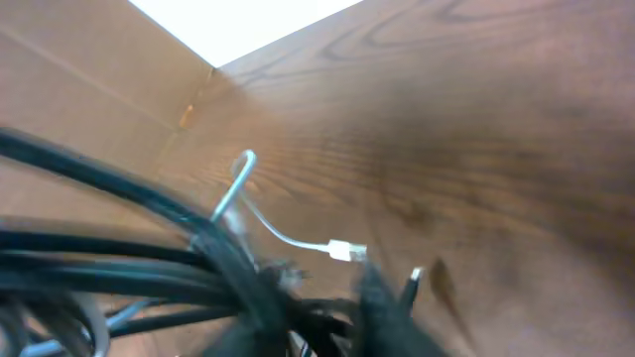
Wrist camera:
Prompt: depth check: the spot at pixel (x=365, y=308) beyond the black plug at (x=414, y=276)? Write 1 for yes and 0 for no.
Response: 0

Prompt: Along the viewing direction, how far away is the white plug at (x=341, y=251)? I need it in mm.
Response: Maybe 310 mm.

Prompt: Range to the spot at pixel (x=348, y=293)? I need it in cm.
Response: I'd say 28.3 cm.

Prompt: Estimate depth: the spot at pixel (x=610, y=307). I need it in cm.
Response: Estimated at 17.0 cm.

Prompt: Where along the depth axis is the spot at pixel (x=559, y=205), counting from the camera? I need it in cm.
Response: Estimated at 20.7 cm.

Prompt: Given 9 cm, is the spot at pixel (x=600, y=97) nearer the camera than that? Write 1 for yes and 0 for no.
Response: 0

